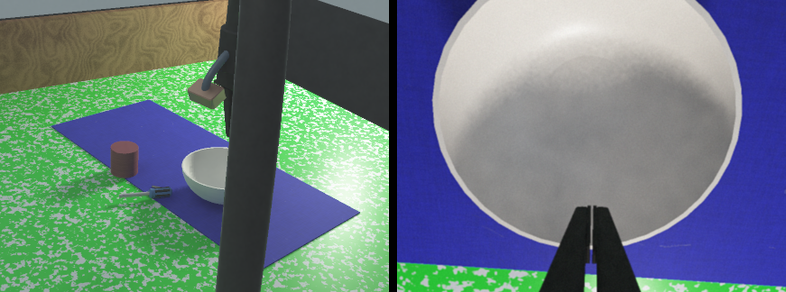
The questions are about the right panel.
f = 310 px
The spot at pixel (537,270) sits 284 millimetres from the camera.
With the spot at pixel (698,134) set to zero depth, the spot at pixel (398,253) sits at 82 millimetres.
The vector from the spot at pixel (398,253) to the spot at pixel (537,270) has a length of 123 millimetres.
